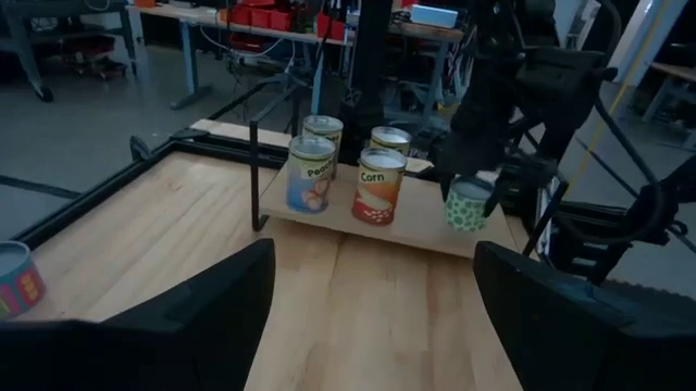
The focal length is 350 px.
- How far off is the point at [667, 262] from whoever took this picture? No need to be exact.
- 230 centimetres.
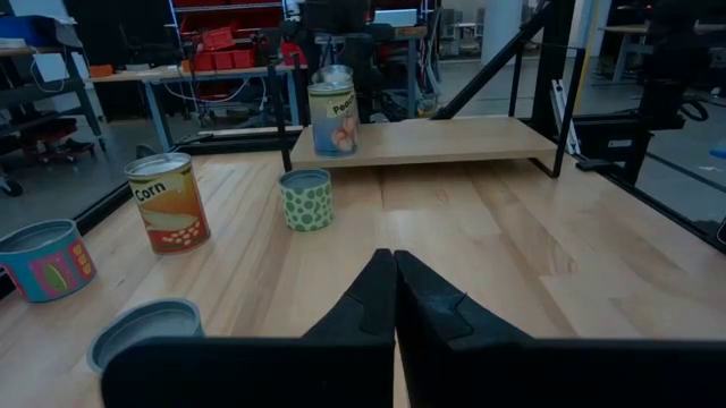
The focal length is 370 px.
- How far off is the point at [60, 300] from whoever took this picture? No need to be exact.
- 36 centimetres.
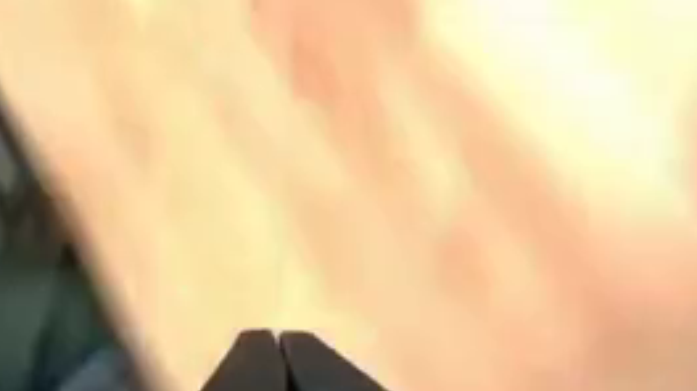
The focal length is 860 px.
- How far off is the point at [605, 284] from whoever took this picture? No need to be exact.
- 31 centimetres.
